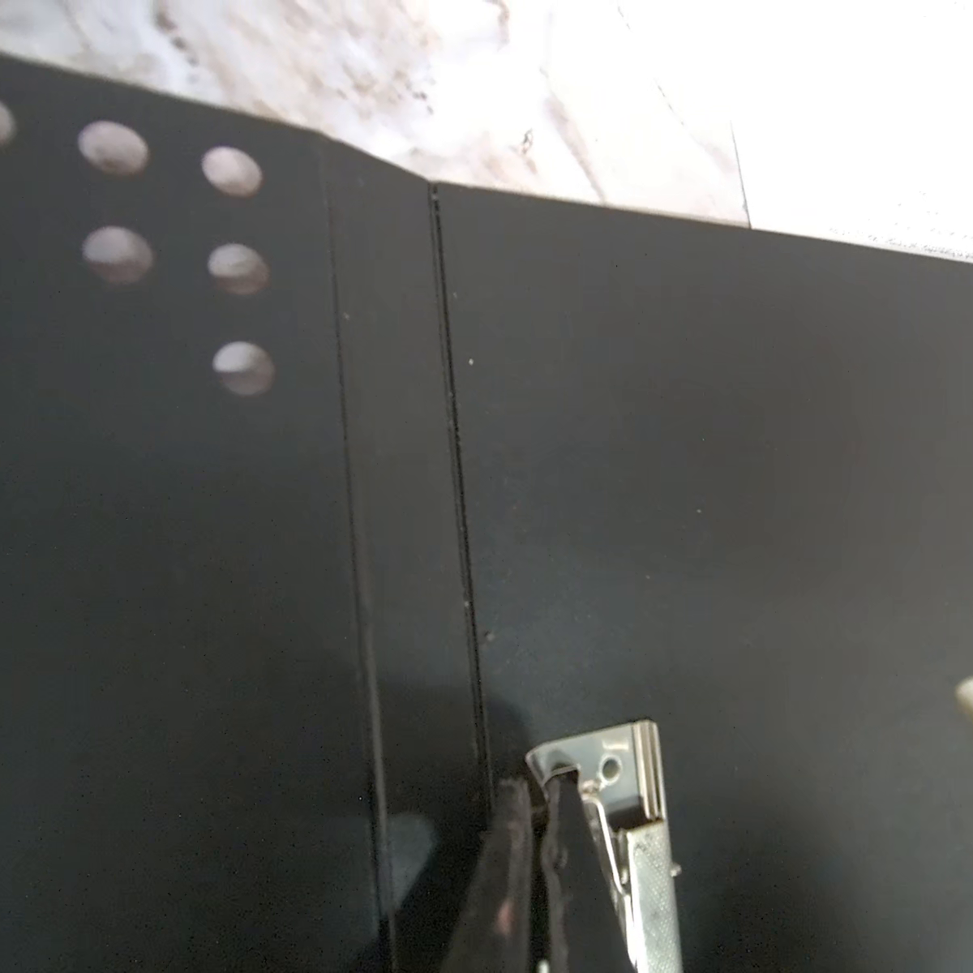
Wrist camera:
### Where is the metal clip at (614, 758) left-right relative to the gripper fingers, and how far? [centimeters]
Right 1.4 cm.

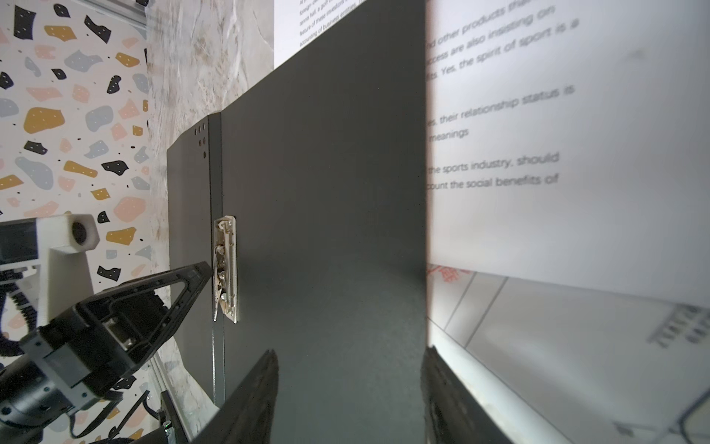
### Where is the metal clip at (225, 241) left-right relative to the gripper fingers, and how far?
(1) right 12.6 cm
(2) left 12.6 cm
(2) left 12.6 cm

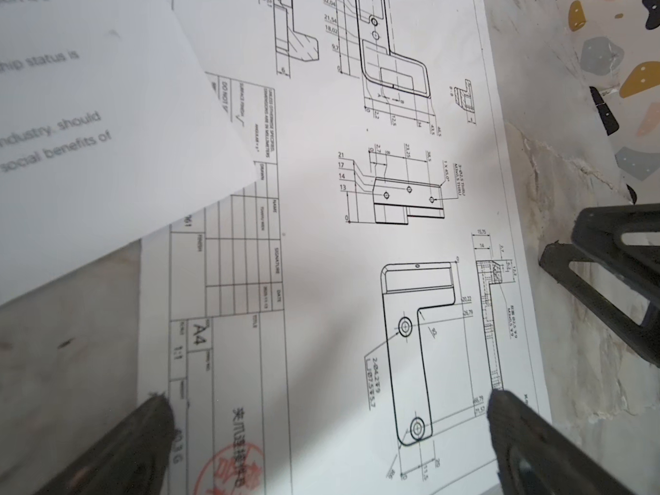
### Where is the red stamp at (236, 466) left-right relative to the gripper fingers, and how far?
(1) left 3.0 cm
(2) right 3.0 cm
(1) left 3.0 cm

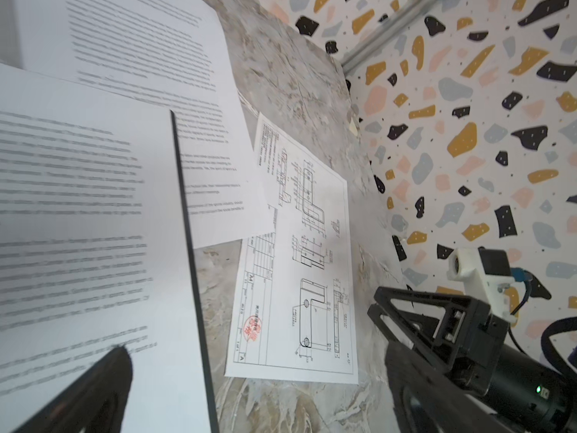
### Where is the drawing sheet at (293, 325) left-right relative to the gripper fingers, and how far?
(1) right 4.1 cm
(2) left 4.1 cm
(1) right 4.1 cm

